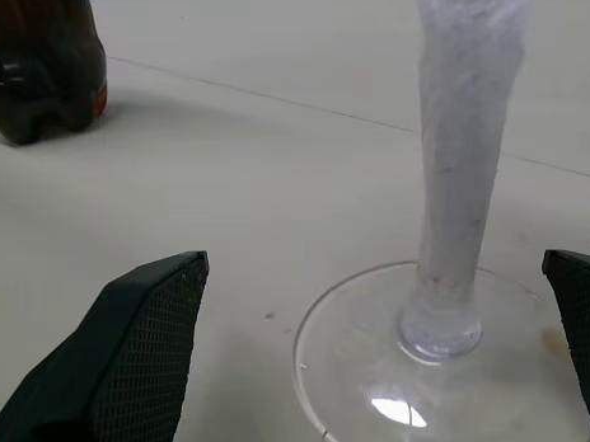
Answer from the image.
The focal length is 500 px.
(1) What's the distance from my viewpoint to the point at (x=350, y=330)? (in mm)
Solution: approximately 139 millimeters
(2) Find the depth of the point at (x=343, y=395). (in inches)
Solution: approximately 4.8 inches
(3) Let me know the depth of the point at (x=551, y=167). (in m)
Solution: approximately 0.211 meters
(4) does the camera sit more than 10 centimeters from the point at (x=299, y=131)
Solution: yes
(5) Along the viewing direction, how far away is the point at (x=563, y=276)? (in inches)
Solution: approximately 3.6 inches
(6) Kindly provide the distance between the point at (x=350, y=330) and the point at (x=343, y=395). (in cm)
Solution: approximately 2.1 centimeters
